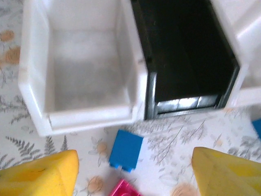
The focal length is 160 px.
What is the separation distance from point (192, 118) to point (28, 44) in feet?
0.76

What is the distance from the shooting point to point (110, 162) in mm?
191

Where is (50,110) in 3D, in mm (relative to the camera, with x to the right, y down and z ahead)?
(-96, 14, 186)

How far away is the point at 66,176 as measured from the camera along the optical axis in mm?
80

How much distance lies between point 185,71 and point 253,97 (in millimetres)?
105

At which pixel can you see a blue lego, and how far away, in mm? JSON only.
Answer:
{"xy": [126, 150], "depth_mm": 198}

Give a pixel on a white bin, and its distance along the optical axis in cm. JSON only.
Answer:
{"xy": [81, 69], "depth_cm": 23.9}

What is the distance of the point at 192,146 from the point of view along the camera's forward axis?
229 mm

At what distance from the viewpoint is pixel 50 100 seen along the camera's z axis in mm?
197

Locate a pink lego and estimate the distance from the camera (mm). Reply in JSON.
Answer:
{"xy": [124, 190], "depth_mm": 194}

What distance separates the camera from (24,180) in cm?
6.5

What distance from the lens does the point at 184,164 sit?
21.8 centimetres

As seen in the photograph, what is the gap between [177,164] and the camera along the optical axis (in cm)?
21.6

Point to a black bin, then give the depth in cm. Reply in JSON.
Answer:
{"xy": [187, 57], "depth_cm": 27.8}

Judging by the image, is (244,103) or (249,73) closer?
(244,103)

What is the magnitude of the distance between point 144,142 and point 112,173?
0.06m

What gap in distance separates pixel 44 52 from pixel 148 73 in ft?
0.42

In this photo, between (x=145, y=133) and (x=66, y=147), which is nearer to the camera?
(x=66, y=147)

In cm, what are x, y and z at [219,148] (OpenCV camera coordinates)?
(13.0, 7.5, 23.4)

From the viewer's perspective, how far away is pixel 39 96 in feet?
0.53

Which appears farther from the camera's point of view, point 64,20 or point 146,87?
point 64,20
